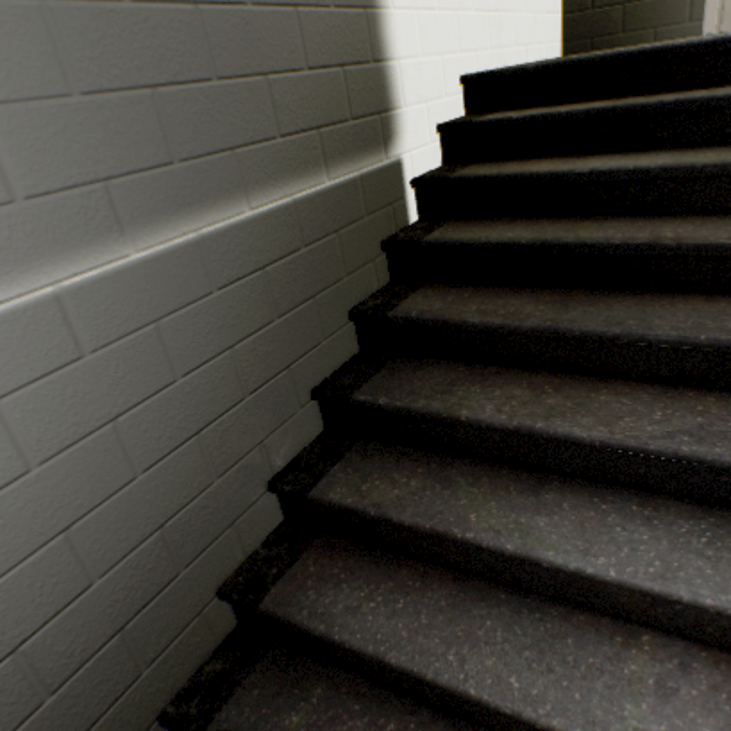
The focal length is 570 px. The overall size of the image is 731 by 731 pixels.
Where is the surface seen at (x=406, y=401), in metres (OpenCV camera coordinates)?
(0.14, 0.12, 1.83)

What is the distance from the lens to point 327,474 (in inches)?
72.4

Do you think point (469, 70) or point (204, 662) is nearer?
point (204, 662)

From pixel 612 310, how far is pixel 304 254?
1004 mm

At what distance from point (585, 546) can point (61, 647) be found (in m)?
1.26

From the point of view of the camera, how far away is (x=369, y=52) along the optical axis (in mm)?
2097

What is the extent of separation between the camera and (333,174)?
199 cm

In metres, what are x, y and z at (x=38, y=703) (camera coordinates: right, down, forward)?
(-0.72, 0.75, 1.29)

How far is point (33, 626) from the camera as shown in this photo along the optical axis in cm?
126

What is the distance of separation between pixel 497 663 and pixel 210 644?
88 centimetres

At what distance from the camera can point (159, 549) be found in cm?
153

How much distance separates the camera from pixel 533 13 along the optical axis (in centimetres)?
349

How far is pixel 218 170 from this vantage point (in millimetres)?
1575

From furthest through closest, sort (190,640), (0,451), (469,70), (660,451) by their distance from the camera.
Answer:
(469,70) > (190,640) > (660,451) > (0,451)

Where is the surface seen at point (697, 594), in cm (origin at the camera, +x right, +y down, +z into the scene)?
(74, 51, 120)

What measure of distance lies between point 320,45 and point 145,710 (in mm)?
2019

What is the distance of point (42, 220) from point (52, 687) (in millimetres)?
1025

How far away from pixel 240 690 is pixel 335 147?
5.63 feet

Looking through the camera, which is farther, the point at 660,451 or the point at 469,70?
the point at 469,70

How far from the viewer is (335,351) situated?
210 cm

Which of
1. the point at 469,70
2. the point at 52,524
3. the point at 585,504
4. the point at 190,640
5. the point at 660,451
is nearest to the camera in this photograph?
the point at 52,524

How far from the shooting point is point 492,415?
5.46 feet

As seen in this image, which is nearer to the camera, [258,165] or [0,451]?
[0,451]
